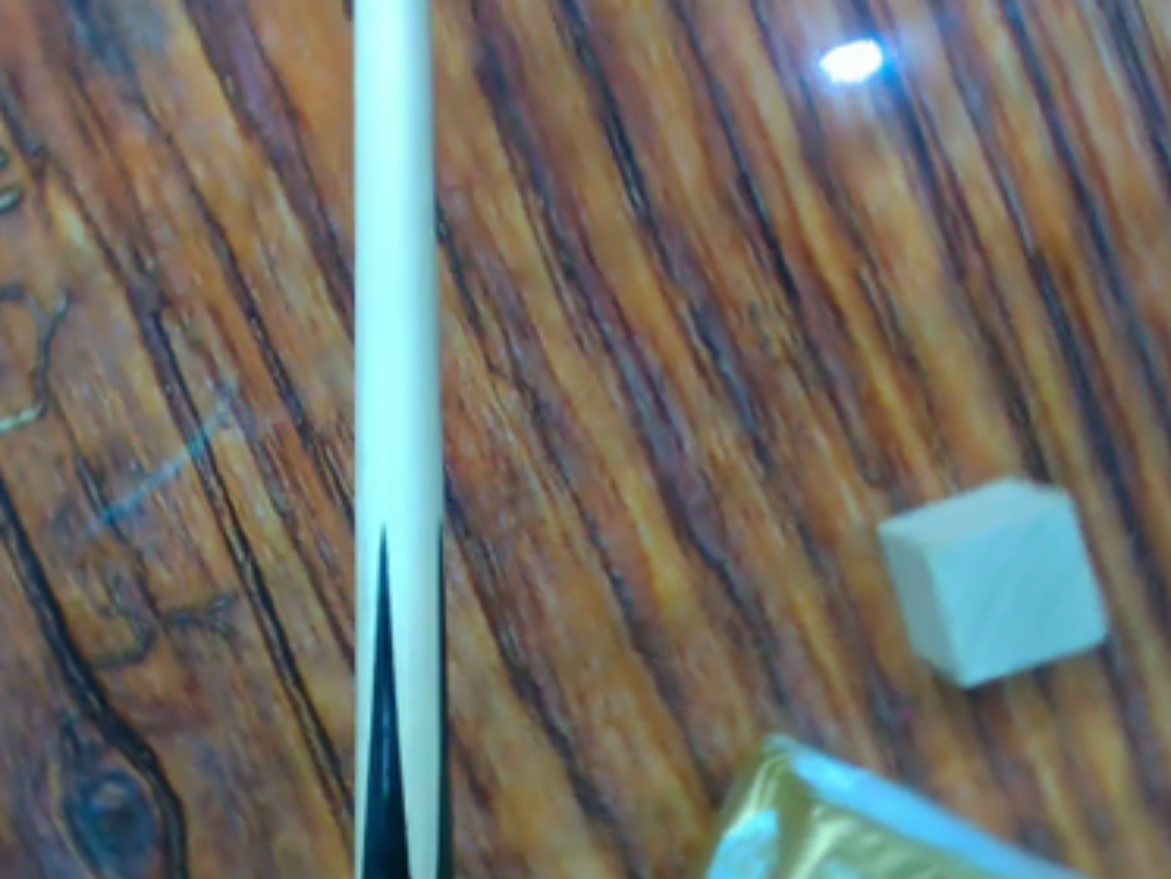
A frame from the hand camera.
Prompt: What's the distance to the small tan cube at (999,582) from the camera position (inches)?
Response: About 11.1 inches.

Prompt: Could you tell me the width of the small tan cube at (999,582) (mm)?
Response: About 40 millimetres.

